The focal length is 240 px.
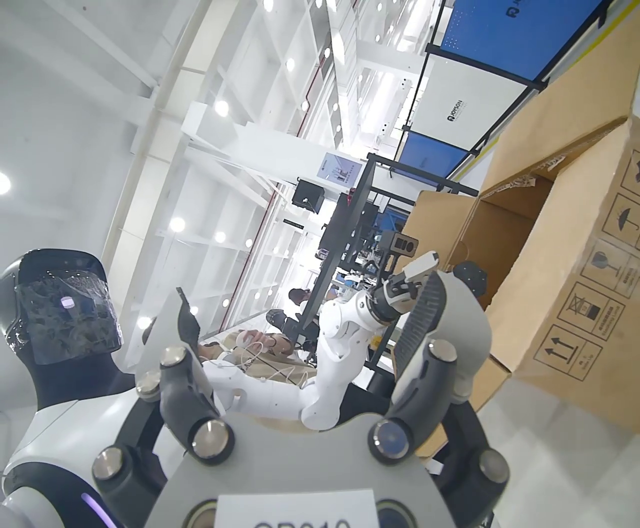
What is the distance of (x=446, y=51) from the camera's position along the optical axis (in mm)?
2177

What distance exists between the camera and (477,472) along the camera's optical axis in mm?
61

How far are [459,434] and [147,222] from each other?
417.4cm

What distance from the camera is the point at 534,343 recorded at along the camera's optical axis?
18.8 cm

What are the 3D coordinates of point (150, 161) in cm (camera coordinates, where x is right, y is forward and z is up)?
(-234.9, 339.5, 144.8)

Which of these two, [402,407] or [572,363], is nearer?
[402,407]

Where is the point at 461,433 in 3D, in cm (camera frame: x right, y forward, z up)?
(4.5, 7.1, -5.2)

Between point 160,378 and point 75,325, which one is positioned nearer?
point 160,378

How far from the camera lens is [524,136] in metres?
0.33

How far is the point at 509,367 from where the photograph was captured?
200 mm

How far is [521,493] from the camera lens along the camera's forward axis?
0.28 metres

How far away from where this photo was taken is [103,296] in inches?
17.95

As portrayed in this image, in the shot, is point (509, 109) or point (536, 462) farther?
point (509, 109)

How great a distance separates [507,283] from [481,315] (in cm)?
25.8

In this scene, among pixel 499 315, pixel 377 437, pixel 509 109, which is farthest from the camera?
pixel 509 109

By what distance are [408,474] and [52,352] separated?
1.795ft

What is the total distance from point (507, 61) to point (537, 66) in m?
0.26

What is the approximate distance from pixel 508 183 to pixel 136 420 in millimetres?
491

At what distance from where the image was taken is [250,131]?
4176 millimetres

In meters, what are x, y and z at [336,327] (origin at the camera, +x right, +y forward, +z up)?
(0.040, 0.451, -0.122)

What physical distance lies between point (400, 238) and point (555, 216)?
21.4cm

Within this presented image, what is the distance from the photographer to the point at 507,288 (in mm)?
267

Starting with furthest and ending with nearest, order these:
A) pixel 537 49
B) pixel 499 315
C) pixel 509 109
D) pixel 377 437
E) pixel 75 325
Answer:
pixel 509 109
pixel 537 49
pixel 75 325
pixel 499 315
pixel 377 437
